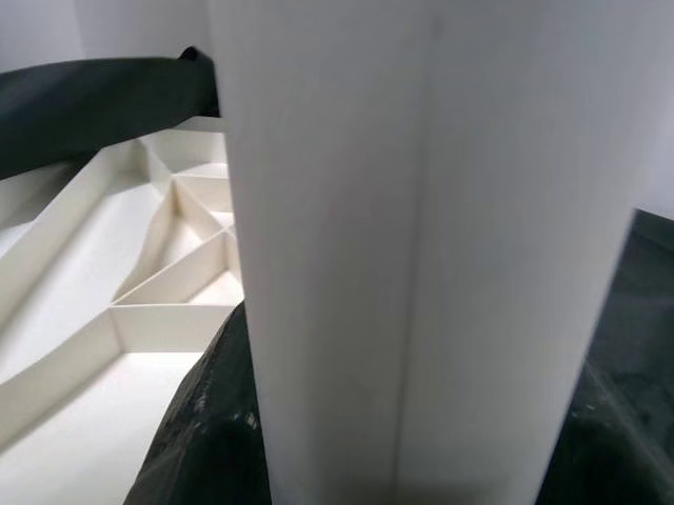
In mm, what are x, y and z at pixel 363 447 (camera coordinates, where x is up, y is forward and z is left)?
(-26, 55, -3)

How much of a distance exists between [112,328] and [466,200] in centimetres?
29.4

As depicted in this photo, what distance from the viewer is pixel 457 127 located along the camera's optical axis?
4.5cm

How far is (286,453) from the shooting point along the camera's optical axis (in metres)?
0.059

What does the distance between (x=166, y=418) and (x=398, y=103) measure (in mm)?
53

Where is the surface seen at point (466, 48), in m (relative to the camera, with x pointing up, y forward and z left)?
(0.020, 0.043, -0.013)

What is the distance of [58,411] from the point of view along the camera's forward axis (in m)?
0.249

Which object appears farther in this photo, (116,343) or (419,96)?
(116,343)

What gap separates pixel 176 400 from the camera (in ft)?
0.209

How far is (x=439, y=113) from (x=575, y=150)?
0.016m

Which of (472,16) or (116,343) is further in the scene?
(116,343)

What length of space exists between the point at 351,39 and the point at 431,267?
0.027 m

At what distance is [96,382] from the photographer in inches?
10.64

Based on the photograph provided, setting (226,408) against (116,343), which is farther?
(116,343)

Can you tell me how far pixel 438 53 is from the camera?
43 millimetres

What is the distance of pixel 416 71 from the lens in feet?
0.145

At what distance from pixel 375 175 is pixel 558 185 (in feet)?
0.069

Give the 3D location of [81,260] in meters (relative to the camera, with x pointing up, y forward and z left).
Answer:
(-0.011, 0.357, 0.215)

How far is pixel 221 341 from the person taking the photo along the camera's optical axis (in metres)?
0.070

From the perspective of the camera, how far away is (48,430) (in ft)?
0.785
